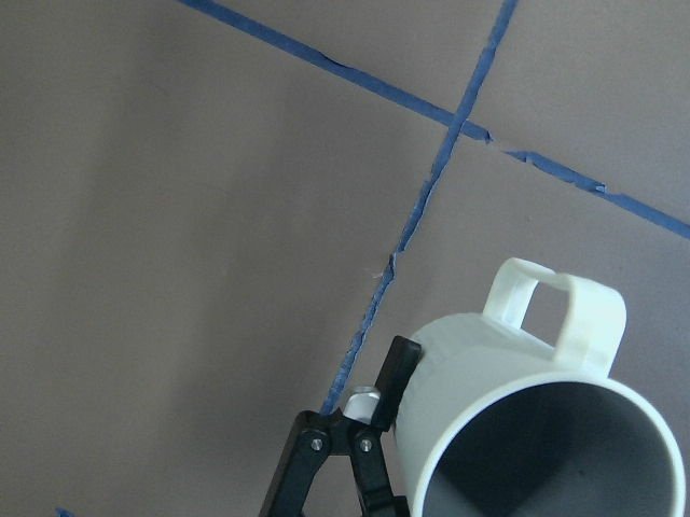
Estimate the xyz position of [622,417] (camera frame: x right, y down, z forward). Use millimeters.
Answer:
(97, 55, 176)

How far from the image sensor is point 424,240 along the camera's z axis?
1.238 ft

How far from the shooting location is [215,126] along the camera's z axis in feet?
1.17

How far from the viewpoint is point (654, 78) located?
0.37 meters

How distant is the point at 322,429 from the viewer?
0.18 meters

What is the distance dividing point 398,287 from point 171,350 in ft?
0.58

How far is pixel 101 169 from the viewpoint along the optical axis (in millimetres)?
356

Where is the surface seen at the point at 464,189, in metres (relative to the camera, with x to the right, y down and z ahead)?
(0.088, -0.054, 0.374)

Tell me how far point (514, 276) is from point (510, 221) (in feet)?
0.56

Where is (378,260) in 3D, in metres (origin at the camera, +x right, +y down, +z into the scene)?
(0.025, -0.001, 0.377)

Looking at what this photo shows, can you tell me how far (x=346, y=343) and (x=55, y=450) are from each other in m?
0.24

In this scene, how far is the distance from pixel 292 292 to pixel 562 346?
0.24 m

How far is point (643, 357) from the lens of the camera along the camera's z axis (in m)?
0.40

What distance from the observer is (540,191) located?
1.241ft

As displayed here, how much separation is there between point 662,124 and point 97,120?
1.360 feet

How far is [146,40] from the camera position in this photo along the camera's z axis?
347 mm

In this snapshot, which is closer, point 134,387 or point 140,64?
point 140,64

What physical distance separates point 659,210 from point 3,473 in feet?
1.78

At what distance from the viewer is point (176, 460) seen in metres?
0.39

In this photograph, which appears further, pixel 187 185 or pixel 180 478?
pixel 180 478
